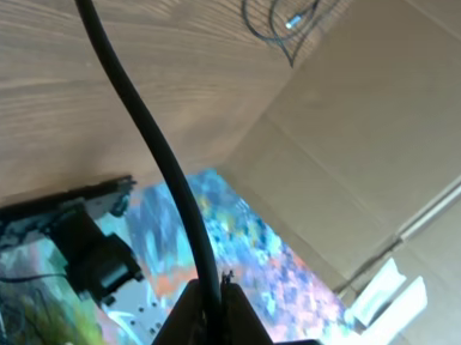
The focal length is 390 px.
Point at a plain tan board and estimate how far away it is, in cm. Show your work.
Location: (396, 106)
Endpoints: (342, 184), (458, 40)
Size in the image = sqrt((458 - 342)**2 + (184 - 40)**2) = 185 px
Physical size ~ 37.4 cm
Depth = focal length * physical size / size in the image = 390 * 37.4 / 185 = 78.8 cm
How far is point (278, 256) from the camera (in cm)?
101.2
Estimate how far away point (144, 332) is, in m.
0.478
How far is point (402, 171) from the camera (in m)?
0.841
